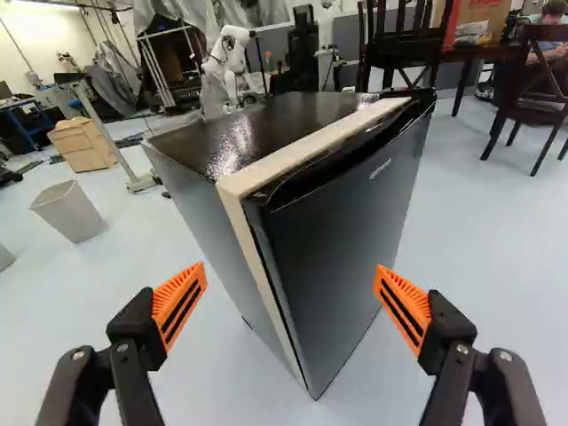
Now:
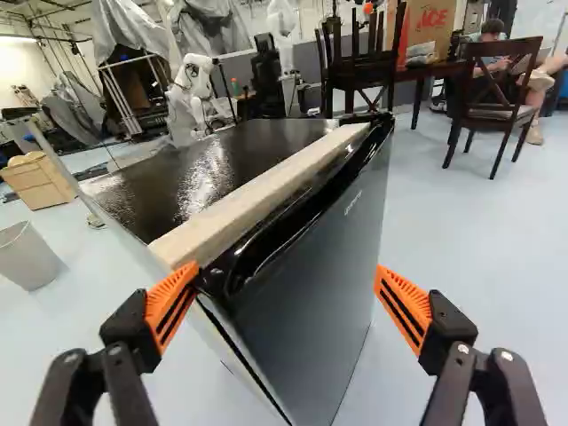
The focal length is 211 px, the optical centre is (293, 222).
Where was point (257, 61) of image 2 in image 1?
[294, 35]
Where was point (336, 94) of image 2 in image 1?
[374, 73]
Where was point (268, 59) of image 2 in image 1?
[305, 33]
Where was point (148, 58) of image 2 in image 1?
[185, 29]
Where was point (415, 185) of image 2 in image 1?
[448, 176]
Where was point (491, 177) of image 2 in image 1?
[532, 174]
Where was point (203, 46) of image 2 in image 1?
[240, 18]
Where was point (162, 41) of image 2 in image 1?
[200, 12]
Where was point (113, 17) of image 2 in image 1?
out of view
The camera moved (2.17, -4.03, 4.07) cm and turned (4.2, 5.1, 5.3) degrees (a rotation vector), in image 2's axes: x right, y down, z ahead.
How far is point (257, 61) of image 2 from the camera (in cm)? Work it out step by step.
Same point in image 1: (294, 35)
Lens distortion: small
Corrected for the turn = (294, 35) rotated by (-4.2, -5.1, -5.3) degrees = (260, 61)
Parallax in x = 260 - 257 = 3 px, too small to triangulate
Estimated depth ≈ 218.2 cm
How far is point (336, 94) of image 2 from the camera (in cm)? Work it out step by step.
Same point in image 1: (374, 73)
Lens distortion: small
Corrected for the turn = (374, 73) rotated by (-4.2, -5.1, -5.3) degrees = (338, 93)
Parallax in x = 338 - 336 = 2 px, too small to triangulate
Estimated depth ≈ 257.2 cm
